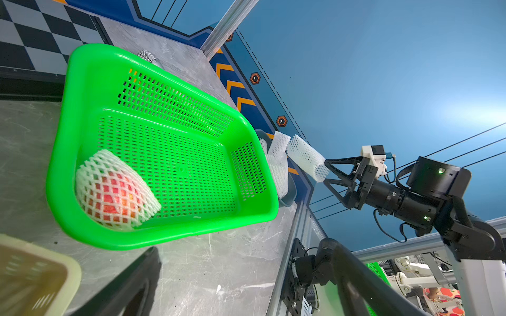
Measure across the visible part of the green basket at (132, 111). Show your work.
Actual span: about 36.2 cm
Opposite edges: (56, 137), (271, 177)
Span in the image = sqrt((271 - 56)^2 + (177 - 137)^2) = 219 px
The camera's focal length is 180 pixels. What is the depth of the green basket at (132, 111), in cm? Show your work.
Depth = focal length * actual span / span in the image = 180 * 36.2 / 219 = 29.8 cm
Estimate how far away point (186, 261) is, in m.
0.290
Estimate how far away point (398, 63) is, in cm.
53.2
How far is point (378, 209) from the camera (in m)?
0.382
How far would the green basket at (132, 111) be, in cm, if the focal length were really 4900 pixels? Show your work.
Depth = focal length * actual span / span in the image = 4900 * 36.2 / 219 = 810.0 cm
